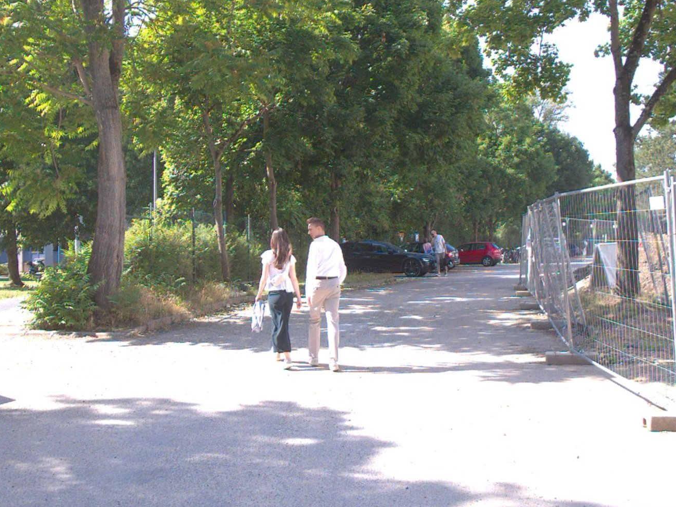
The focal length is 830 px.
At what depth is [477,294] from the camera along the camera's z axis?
21.4 metres

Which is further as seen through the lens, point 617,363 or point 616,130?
point 616,130

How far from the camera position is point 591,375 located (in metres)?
9.56

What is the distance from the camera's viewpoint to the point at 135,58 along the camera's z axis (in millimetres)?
17191

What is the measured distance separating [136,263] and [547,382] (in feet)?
32.6

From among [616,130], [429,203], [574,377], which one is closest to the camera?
[574,377]

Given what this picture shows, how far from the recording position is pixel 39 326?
13632 mm

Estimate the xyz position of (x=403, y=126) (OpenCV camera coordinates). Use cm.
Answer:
(212, -391, 2703)

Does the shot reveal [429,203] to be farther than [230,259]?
Yes

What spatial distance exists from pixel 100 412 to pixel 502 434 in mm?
3544

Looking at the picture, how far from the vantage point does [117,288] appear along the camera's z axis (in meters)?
13.9

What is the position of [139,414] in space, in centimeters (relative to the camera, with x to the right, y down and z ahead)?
(-179, 139, 748)

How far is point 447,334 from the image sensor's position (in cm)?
1333

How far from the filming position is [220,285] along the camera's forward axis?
21723 mm

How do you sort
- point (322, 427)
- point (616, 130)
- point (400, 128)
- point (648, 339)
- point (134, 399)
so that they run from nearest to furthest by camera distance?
point (322, 427), point (134, 399), point (648, 339), point (616, 130), point (400, 128)

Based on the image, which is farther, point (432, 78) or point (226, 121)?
point (432, 78)

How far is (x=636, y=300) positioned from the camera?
1450 centimetres

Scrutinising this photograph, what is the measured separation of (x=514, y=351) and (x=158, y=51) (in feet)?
32.7

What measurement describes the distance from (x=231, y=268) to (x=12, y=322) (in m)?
8.06

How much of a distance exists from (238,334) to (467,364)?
4.52 m

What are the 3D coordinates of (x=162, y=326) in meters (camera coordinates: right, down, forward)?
(-3.00, 1.18, 14.13)

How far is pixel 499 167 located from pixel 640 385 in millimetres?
55330

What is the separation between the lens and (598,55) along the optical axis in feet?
62.6
